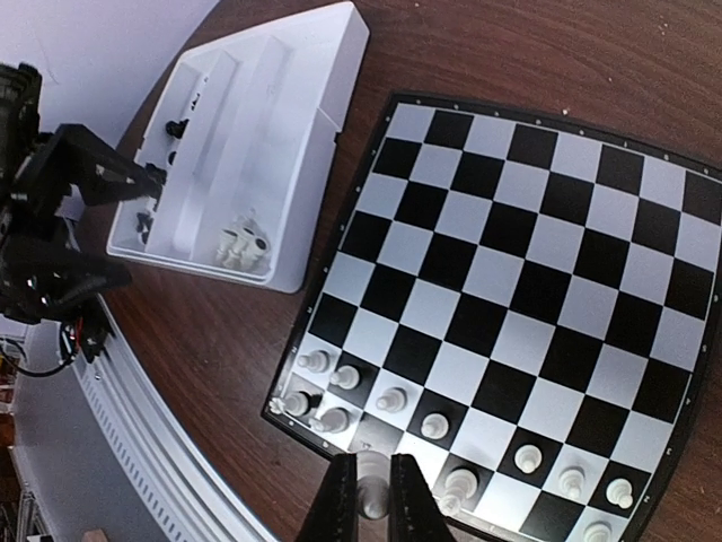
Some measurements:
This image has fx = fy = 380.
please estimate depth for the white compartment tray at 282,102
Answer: 36 cm
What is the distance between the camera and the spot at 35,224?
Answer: 18 cm
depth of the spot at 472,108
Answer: 26 cm
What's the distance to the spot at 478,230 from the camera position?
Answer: 24 cm
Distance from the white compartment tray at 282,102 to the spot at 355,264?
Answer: 21 cm
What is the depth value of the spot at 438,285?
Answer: 24 cm
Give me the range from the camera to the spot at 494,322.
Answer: 22 cm
